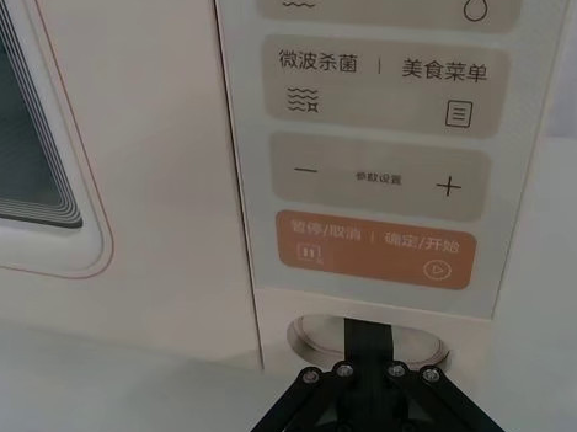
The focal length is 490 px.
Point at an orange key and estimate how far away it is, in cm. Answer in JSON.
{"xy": [374, 249], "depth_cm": 14.3}
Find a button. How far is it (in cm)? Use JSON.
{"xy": [316, 332], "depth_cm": 17.1}
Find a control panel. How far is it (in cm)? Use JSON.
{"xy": [374, 92], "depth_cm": 11.7}
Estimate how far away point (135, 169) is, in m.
0.15
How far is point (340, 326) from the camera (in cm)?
16.8
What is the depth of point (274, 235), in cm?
14.8
